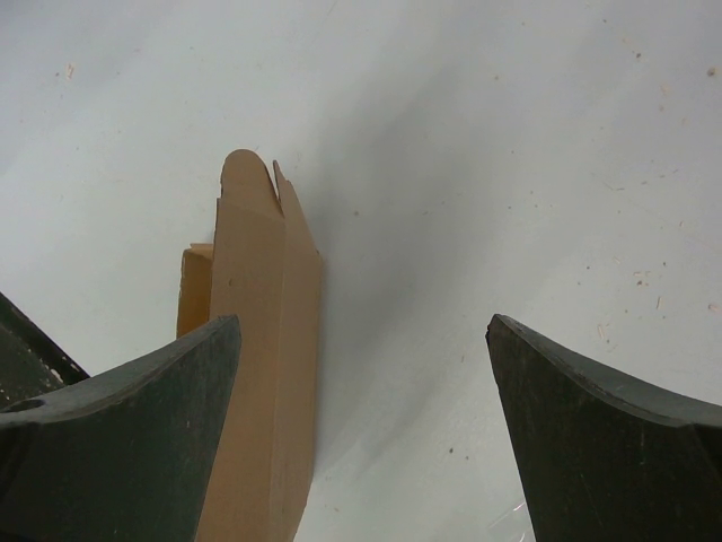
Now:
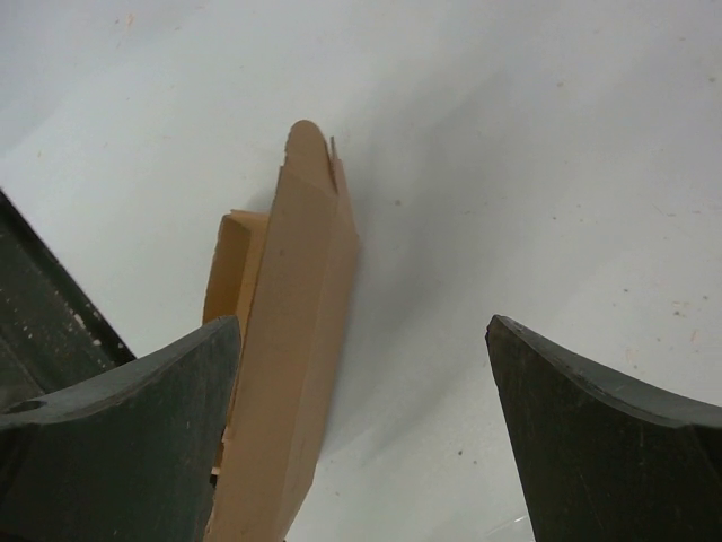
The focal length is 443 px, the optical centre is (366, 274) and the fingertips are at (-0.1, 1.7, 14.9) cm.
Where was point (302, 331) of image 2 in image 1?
[266, 354]
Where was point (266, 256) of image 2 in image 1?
[214, 288]
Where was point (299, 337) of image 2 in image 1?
[263, 360]
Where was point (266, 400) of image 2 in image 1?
[237, 427]
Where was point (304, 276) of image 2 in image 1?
[258, 300]
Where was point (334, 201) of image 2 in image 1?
[282, 224]
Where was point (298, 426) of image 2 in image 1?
[277, 448]
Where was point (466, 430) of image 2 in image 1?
[454, 427]
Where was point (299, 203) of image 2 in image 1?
[242, 231]
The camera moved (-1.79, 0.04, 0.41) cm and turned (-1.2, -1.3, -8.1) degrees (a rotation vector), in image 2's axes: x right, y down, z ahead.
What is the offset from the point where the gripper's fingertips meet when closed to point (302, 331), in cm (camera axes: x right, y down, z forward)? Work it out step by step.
Same point in image 1: (266, 354)
Lens distortion: small
With the camera's turn undone = (266, 354) rotated by (1.2, 1.3, 8.1) degrees = (267, 330)
Parallax in x = 267 - 302 = -35 px
Pixels from centre = 267 - 366 = -99 px
Depth = (focal length * move right - pixels from centre * move ahead) / parallax = (443 * (-1.79) - (-99) * 0.41) / (-35) = (-792.97 - (-40.59)) / (-35) = -752.38 / (-35) = 21.5 cm
Right of the camera = (x - centre x) * depth / focal length = (302 - 366) * 21.5 / 443 = -3.1 cm
Down from the camera = (y - centre y) * depth / focal length = (331 - 274) * 21.5 / 443 = 2.8 cm
From the fingertips = (right, down, depth) - fingertips = (-3.1, 2.8, 21.5) - (-0.1, 1.7, 14.9) = (-3.0, 1.1, 6.6) cm
If I closed now, would that point be between the fingertips? no
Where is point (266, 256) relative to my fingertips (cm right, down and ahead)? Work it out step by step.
Same point in image 1: (214, 288)
Lens distortion: small
With the camera's turn undone = (214, 288) rotated by (1.2, 1.3, 8.1) degrees = (225, 258)
Parallax in x = 225 - 266 = -41 px
Pixels from centre = 225 - 366 = -141 px
Depth = (focal length * move right - pixels from centre * move ahead) / parallax = (443 * (-1.79) - (-141) * 0.41) / (-41) = (-792.97 - (-57.81)) / (-41) = -735.16 / (-41) = 17.9 cm
Right of the camera = (x - centre x) * depth / focal length = (266 - 366) * 17.9 / 443 = -4.0 cm
Down from the camera = (y - centre y) * depth / focal length = (256 - 274) * 17.9 / 443 = -0.7 cm
From the fingertips = (right, down, depth) - fingertips = (-4.0, -0.7, 17.9) - (-0.1, 1.7, 14.9) = (-3.9, -2.4, 3.0) cm
If I closed now, would that point be between the fingertips? no
